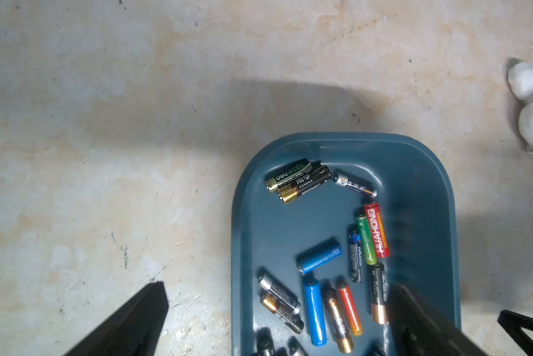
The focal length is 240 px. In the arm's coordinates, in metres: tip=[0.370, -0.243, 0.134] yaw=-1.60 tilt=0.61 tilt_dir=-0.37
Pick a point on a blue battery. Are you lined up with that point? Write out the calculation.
Blue battery: at (311, 286)
Going straight down, the gripper lands at: (255, 235)
Error right in the picture ≈ 0.048 m
Error up in the picture ≈ -0.042 m
Picture right, in the arm's axes = (cos(yaw), sin(yaw)) = (cos(-1.60), sin(-1.60)) = (-0.029, -1.000)
Picture up, in the arm's axes = (-sin(yaw), cos(yaw)) = (1.000, -0.029)
Move = error right × picture right + error up × picture up = 0.048 × (-0.029, -1.000) + (-0.042) × (1.000, -0.029) = (-0.043, -0.047) m
Goal = tip + move = (0.370, -0.243) + (-0.043, -0.047) = (0.327, -0.290) m
Distance to move = √((-0.043)² + (-0.047)²) = 0.064 m
Lined up (within 0.02 m)? 0.064 ≥ 0.02, so no
